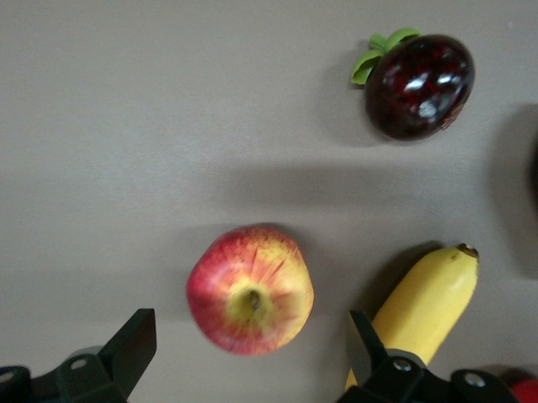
Input: If you removed whichever of the apple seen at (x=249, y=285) or the banana is further right in the image, which would remain?
Output: the apple
Input: If the apple drifted to the left in the image and the banana didn't move, would the two get closer horizontally?
Output: no
